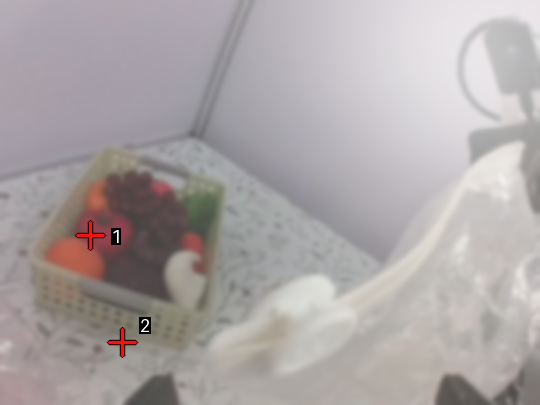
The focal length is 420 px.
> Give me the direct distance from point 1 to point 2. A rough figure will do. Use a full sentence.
A string stretched from point 1 to point 2 would measure 14 cm.
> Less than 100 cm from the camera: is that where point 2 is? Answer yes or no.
Yes.
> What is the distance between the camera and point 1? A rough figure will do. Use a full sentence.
From the look of it, point 1 is 49 cm from the camera.
